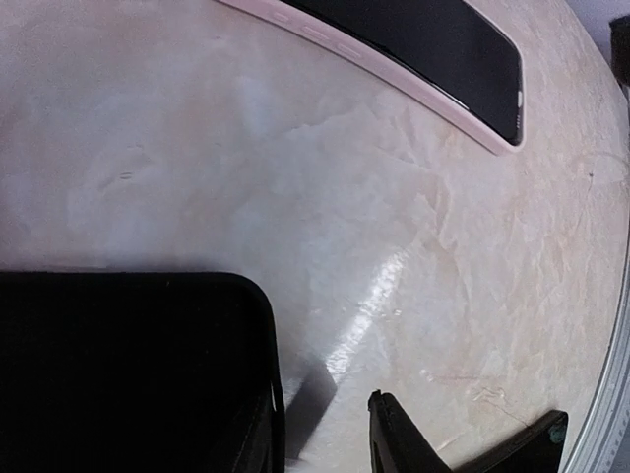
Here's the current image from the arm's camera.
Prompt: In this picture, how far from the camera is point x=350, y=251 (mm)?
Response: Its depth is about 118 millimeters.

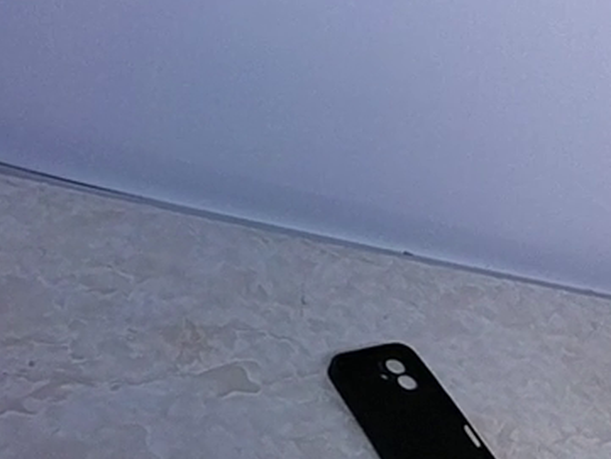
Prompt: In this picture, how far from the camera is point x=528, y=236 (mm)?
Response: Its depth is about 623 millimeters.

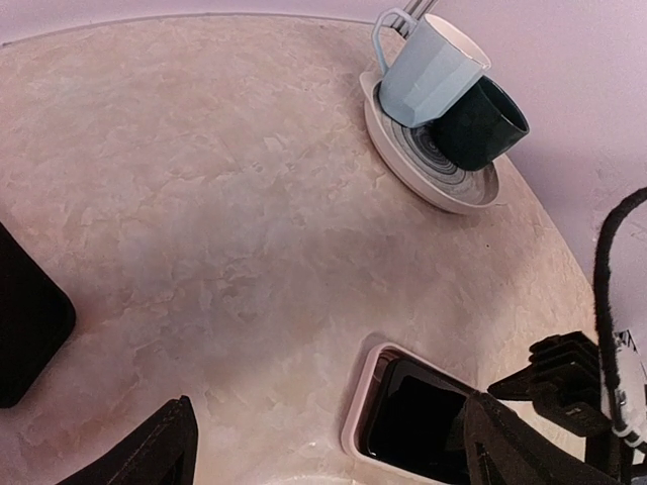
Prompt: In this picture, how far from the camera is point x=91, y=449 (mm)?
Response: Its depth is about 131 millimeters.

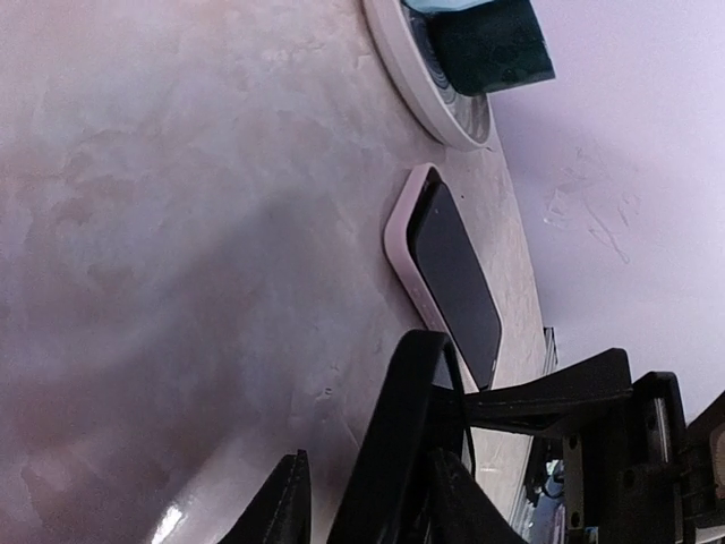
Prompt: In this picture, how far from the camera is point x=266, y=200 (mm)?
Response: Its depth is about 134 millimeters.

